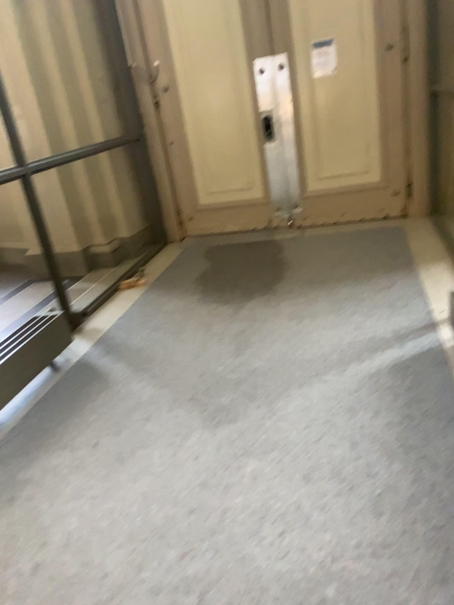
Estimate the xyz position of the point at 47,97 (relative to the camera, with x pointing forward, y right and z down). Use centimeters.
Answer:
(461, -166, -188)

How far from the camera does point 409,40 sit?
4.30 metres

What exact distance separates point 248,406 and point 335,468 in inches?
23.1

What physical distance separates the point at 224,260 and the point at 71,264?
1579 millimetres

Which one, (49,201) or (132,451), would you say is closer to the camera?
(132,451)

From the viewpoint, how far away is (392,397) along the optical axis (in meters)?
2.28

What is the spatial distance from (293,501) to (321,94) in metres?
3.89

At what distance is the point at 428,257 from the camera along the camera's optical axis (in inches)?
148

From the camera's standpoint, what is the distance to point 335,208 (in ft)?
16.3

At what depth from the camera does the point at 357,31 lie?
4336 millimetres

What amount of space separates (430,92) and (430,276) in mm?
1945

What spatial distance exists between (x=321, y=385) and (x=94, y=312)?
2.08 meters

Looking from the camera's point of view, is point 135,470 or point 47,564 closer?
point 47,564

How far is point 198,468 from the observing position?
80.5 inches

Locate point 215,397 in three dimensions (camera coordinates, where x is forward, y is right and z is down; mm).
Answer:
(2520, -64, 485)

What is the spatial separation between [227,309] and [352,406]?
1.42 m

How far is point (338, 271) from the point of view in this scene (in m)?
3.84

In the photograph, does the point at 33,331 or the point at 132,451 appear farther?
the point at 33,331

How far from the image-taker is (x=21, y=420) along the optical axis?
8.54 feet

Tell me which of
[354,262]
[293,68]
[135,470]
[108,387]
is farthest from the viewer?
[293,68]

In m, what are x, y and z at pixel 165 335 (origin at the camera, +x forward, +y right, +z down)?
(3.29, -0.41, 0.23)

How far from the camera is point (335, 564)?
1540mm

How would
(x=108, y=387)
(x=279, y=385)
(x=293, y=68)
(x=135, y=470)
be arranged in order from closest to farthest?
(x=135, y=470), (x=279, y=385), (x=108, y=387), (x=293, y=68)
